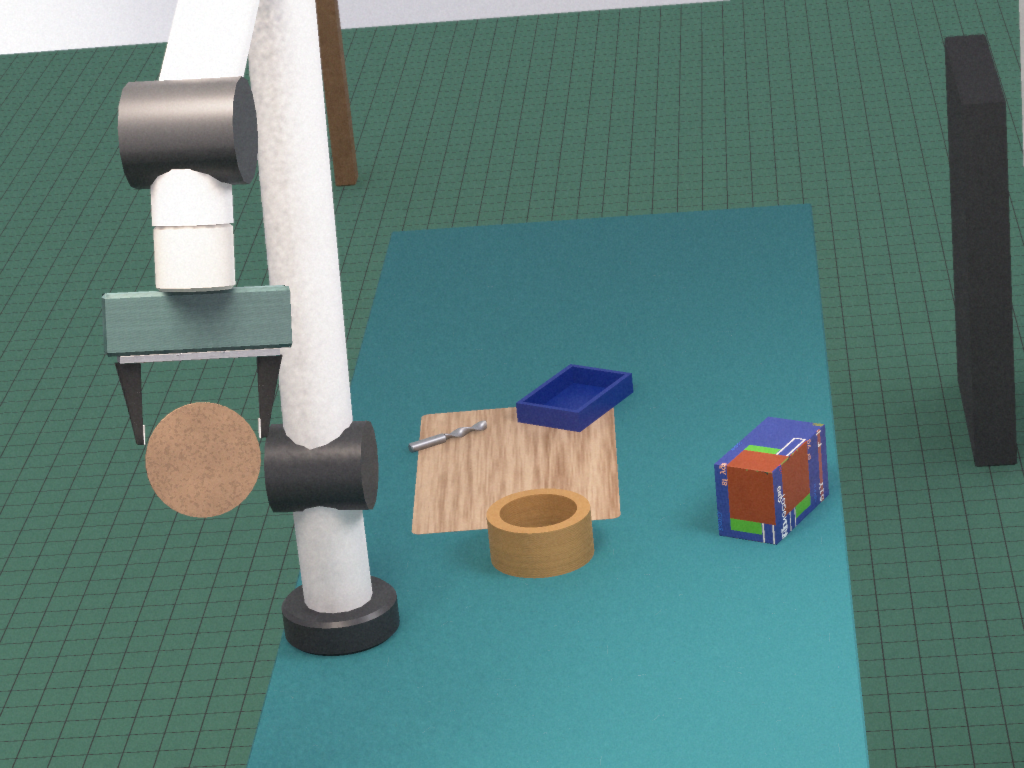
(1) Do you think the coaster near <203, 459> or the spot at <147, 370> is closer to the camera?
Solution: The coaster near <203, 459>.
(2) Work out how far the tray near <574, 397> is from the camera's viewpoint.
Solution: 11 ft.
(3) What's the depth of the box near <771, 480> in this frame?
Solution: 10 ft.
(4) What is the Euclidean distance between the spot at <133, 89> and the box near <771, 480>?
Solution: 3 ft.
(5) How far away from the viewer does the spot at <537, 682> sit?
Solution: 9 ft.
